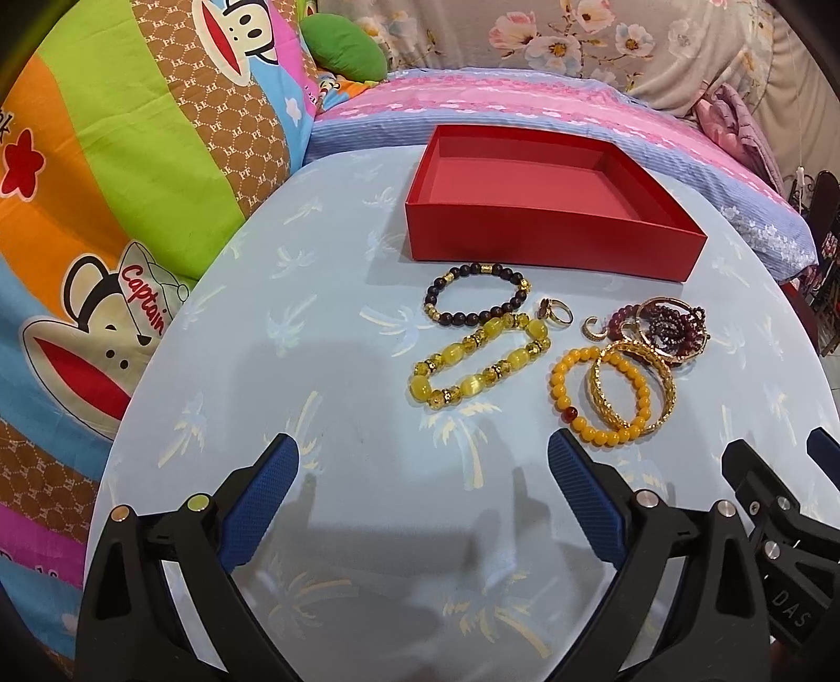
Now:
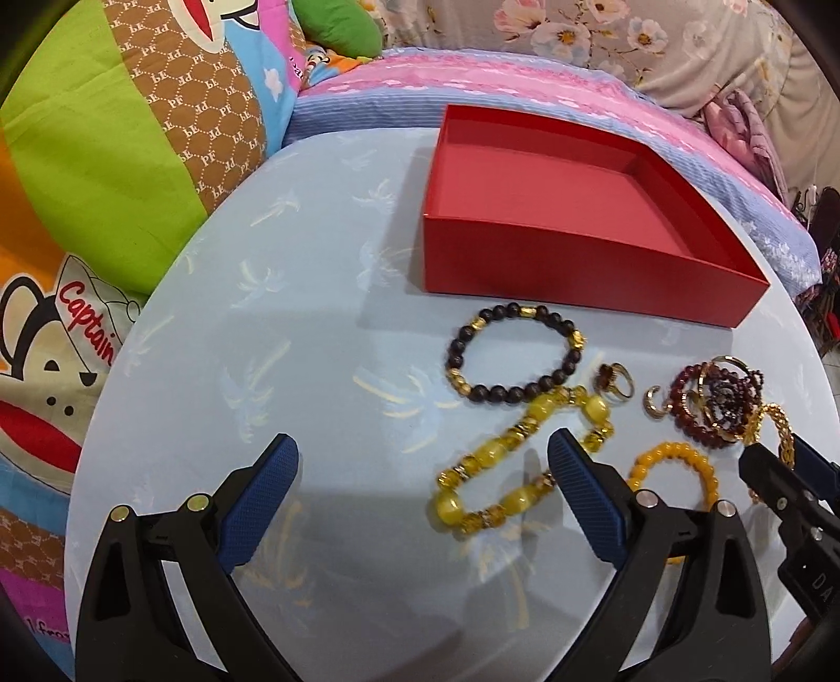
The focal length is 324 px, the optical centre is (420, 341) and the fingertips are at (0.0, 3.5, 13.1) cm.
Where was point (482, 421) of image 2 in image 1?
[448, 336]
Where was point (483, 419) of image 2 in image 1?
[449, 335]
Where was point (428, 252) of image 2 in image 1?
[411, 230]
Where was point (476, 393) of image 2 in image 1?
[444, 318]
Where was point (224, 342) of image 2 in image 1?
[267, 299]
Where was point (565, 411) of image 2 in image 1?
[512, 331]
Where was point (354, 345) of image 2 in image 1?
[360, 294]
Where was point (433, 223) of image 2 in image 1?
[413, 208]
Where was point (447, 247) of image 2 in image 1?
[426, 225]
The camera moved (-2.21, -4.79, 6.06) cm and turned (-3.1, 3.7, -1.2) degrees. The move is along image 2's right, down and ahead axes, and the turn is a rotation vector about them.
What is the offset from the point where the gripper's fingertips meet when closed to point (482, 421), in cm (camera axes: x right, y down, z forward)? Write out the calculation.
In image 1: (448, 336)
Lens distortion: small
With the camera's turn undone = (448, 336) rotated by (3.1, -3.7, 1.2) degrees = (427, 319)
Shift in y = 319 - 421 = -102 px
Pixels from centre = 319 - 341 = -22 px
Depth = (focal length × move down - pixels from centre × move ahead) / shift = (324 × (-4.79) - (-22) × 6.06) / (-102) = (-1551.96 - (-133.32)) / (-102) = -1418.64 / (-102) = 13.9 cm
Right of the camera ≈ 2.8 cm
Down from the camera ≈ 3.6 cm
Offset = (right, down, depth) - fingertips = (2.8, 3.6, 13.9) - (0.0, 3.5, 13.1) = (2.8, 0.1, 0.8) cm
Between the fingers? maybe
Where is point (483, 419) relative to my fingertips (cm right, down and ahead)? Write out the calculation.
In image 1: (449, 335)
Lens distortion: small
With the camera's turn undone = (449, 335) rotated by (3.1, -3.7, 1.2) degrees = (428, 318)
Shift in y = 318 - 419 = -101 px
Pixels from centre = 318 - 341 = -23 px
Depth = (focal length × move down - pixels from centre × move ahead) / shift = (324 × (-4.79) - (-23) × 6.06) / (-101) = (-1551.96 - (-139.38)) / (-101) = -1412.58 / (-101) = 14.0 cm
Right of the camera ≈ 2.8 cm
Down from the camera ≈ 3.5 cm
Offset = (right, down, depth) - fingertips = (2.8, 3.5, 14.0) - (0.0, 3.5, 13.1) = (2.8, 0.0, 0.9) cm
Between the fingers? maybe
